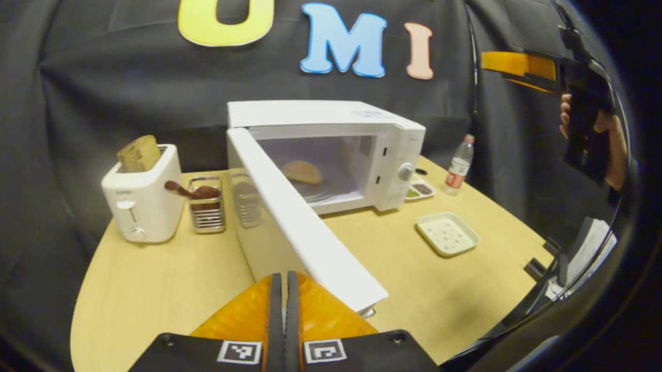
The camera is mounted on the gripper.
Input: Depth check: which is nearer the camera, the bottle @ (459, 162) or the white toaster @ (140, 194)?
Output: Pretty sure it's the white toaster.
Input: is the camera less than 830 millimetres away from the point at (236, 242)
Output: Yes.
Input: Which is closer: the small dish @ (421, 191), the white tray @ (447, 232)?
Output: That would be the white tray.
